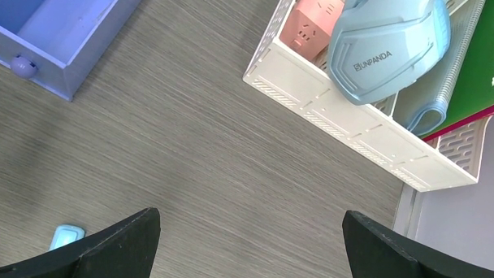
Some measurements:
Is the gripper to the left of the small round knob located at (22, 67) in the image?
no
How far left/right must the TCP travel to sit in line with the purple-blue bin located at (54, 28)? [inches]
left: 8 inches
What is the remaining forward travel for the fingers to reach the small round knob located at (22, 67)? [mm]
161 millimetres
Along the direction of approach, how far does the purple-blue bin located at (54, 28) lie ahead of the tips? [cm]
24 centimetres
